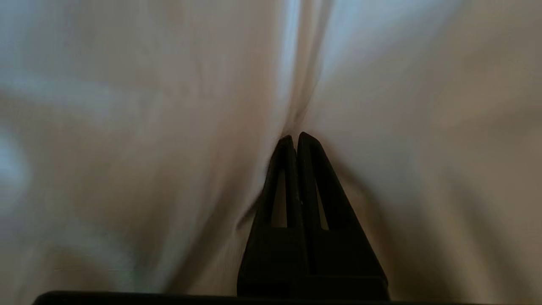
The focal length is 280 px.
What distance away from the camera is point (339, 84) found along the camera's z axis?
0.130m
